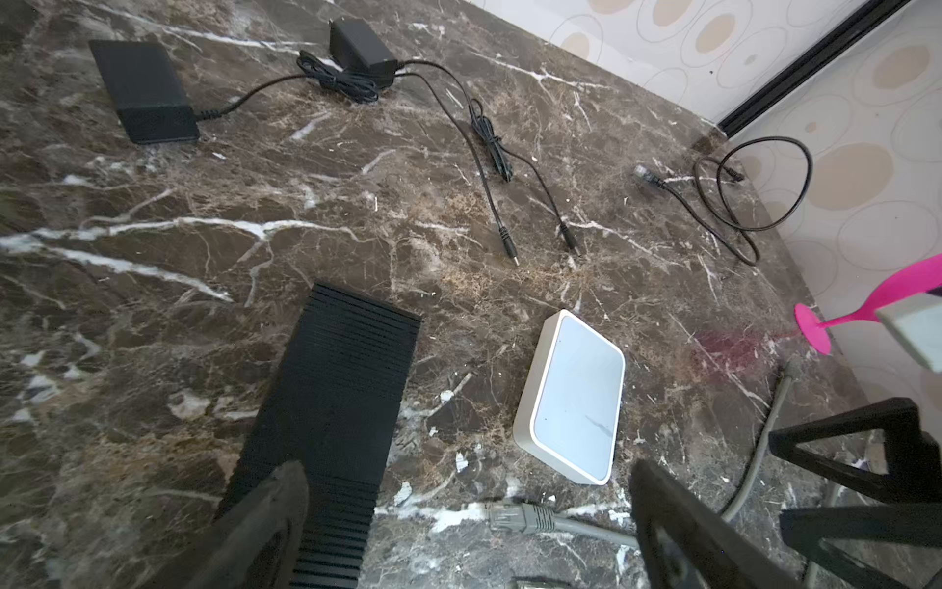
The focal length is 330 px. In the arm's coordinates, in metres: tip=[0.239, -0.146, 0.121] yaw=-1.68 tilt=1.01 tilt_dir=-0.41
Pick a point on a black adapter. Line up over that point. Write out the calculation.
Black adapter: pixel (361, 54)
Going straight down, the gripper lands at: (385, 481)
Gap right in the image ≈ -0.052 m
Gap up in the image ≈ 0.297 m
Image right, in the arm's axes = (cos(yaw), sin(yaw)) = (cos(-1.68), sin(-1.68)) = (-0.109, -0.994)
Image up, in the arm's axes = (-sin(yaw), cos(yaw)) = (0.994, -0.109)
Move = gap right × image right + gap up × image up = -0.052 × (-0.109, -0.994) + 0.297 × (0.994, -0.109) = (0.301, 0.019) m
Target = tip + move = (0.239, -0.146) + (0.301, 0.019) = (0.540, -0.127) m
Length of the move = √(0.301² + 0.019²) = 0.302 m
Lined up already (within 0.02 m)? 0.302 ≥ 0.02, so no
